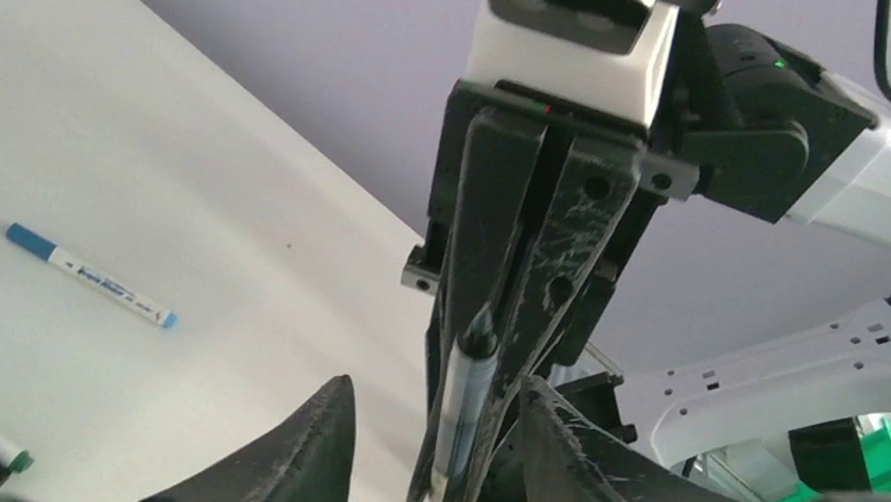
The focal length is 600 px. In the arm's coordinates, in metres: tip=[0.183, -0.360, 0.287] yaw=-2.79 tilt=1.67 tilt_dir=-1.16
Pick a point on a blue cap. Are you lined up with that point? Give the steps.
Blue cap: at (18, 232)
Where the gripper would land if it went straight down: below the image
Error right in the image ≈ -0.168 m
Error up in the image ≈ 0.237 m
Image right, in the arm's axes = (cos(yaw), sin(yaw)) = (cos(-2.79), sin(-2.79)) = (-0.939, -0.344)
Image up, in the arm's axes = (-sin(yaw), cos(yaw)) = (0.344, -0.939)
Move = error right × image right + error up × image up = -0.168 × (-0.939, -0.344) + 0.237 × (0.344, -0.939) = (0.239, -0.165) m
Target = tip + move = (0.183, -0.360) + (0.239, -0.165) = (0.422, -0.525) m
Distance to move = √(0.239² + (-0.165)²) = 0.290 m
Lined up (within 0.02 m)? 0.290 ≥ 0.02, so no
